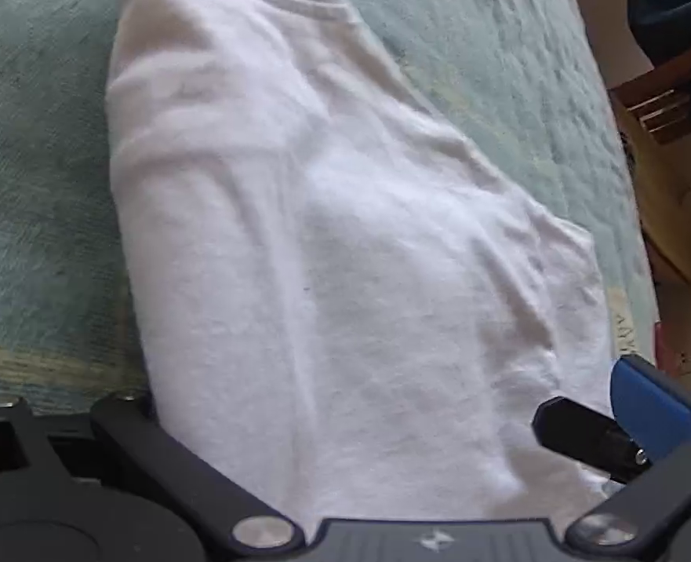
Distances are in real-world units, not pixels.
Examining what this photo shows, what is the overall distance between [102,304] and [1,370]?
0.03 m

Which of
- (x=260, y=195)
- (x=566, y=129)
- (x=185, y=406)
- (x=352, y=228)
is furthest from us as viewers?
(x=566, y=129)

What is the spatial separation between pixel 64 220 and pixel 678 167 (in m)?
1.63

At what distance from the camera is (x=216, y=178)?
117 millimetres

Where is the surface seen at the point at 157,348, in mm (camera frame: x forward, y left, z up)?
(105, 35, -13)

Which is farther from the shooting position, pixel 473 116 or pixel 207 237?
pixel 473 116

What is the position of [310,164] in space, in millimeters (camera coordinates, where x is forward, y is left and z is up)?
(149, 9, 30)

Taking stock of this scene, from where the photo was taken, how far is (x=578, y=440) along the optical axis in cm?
17.8

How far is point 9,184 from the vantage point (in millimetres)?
121

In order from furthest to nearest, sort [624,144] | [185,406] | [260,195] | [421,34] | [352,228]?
[624,144]
[421,34]
[352,228]
[260,195]
[185,406]

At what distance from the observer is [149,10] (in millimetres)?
119

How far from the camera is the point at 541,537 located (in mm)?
62

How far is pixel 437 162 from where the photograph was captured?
0.22 m

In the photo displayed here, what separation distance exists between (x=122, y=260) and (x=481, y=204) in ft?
0.47

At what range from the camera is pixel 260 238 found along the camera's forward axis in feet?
0.40

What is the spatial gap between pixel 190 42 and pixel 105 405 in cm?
7.8

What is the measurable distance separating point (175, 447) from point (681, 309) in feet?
5.17

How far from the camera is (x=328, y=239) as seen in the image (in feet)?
0.49

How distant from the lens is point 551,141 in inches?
16.55

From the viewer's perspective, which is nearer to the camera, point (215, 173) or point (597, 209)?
point (215, 173)

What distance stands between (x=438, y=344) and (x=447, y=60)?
188 mm

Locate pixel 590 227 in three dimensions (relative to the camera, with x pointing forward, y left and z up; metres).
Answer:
(0.432, -0.192, 0.041)
